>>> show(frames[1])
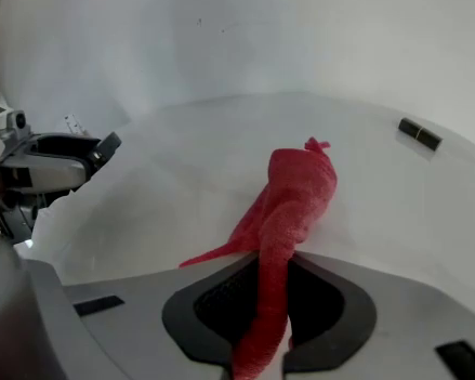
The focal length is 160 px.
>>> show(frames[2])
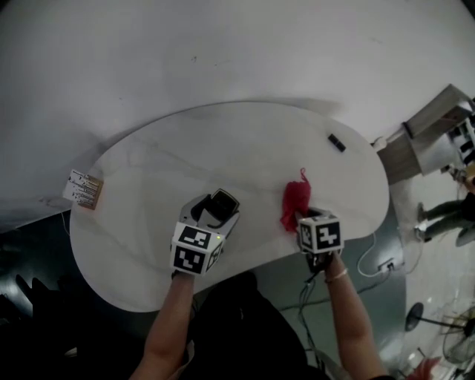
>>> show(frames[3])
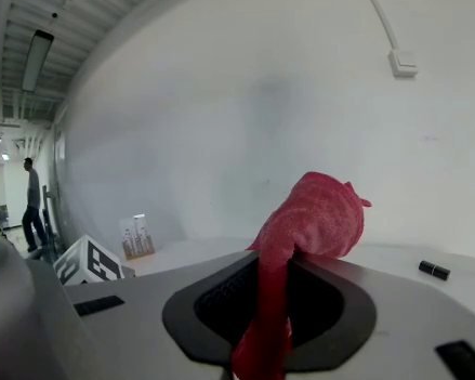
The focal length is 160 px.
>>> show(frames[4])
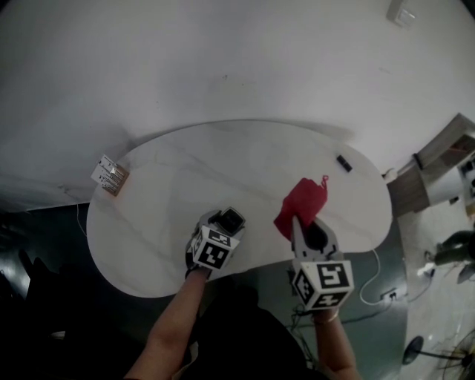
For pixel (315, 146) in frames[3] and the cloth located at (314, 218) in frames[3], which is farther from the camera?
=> pixel (315, 146) in frames[3]
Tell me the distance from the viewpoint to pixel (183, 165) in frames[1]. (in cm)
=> 25.6
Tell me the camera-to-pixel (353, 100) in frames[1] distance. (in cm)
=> 31.8
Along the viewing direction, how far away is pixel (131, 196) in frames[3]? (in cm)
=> 93.4
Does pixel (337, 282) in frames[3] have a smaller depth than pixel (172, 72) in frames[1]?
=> Yes
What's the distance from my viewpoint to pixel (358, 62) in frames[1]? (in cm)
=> 24.4
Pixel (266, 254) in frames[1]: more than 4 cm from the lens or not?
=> Yes
